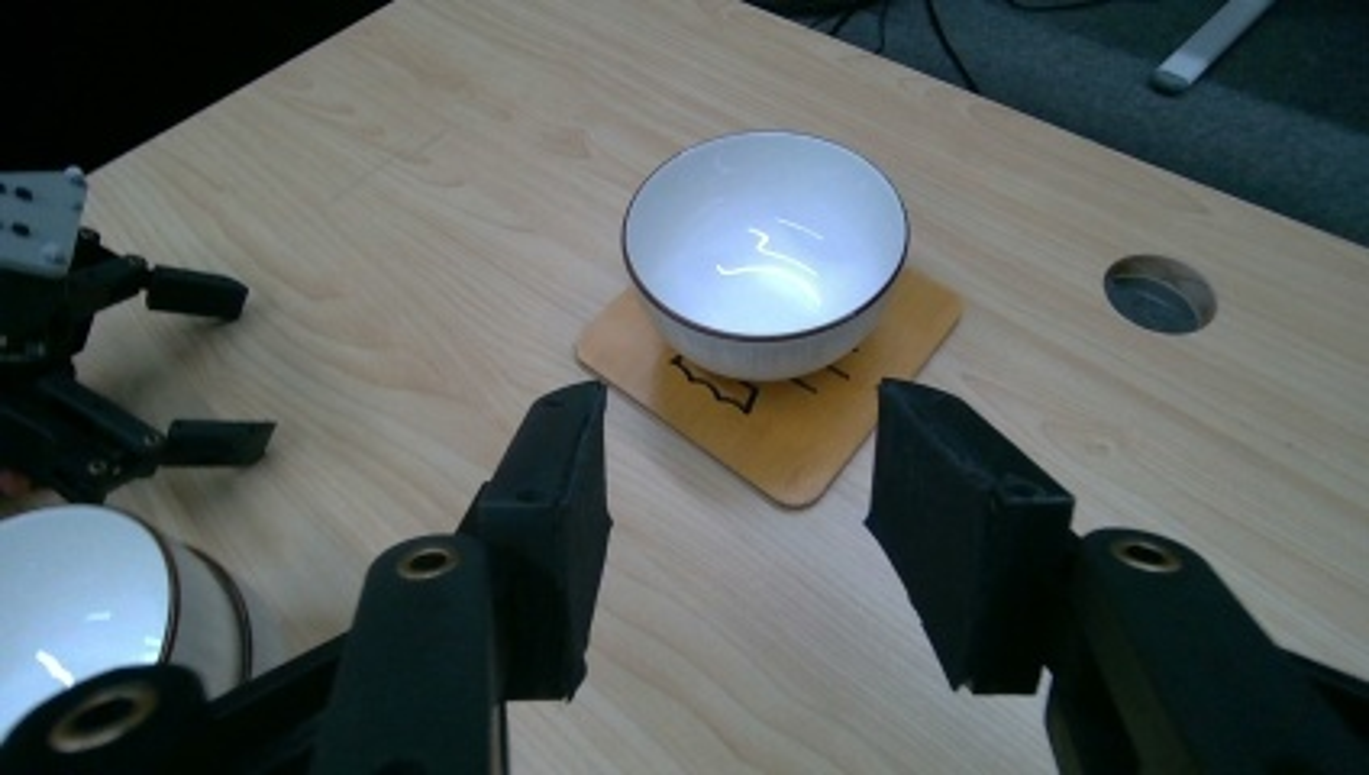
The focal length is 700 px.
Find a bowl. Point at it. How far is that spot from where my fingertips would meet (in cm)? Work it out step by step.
Where the fingertips would meet: at (738, 441), depth: about 11.2 cm
Bowl: at (766, 217), depth: about 30.8 cm
Ahead = object depth - fingertip depth = 30.8 - 11.2 = 19.6 cm
Right of the fingertips: about 2.8 cm
Down from the fingertips: about -8.3 cm
Distance = sqrt(ahead^2 + right^2 + down^2) = sqrt(19.6^2 + 2.8^2 + (-8.3)^2) = 21.5 cm
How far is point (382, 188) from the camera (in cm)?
41.8
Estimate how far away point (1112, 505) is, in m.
0.285
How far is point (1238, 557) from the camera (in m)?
0.271
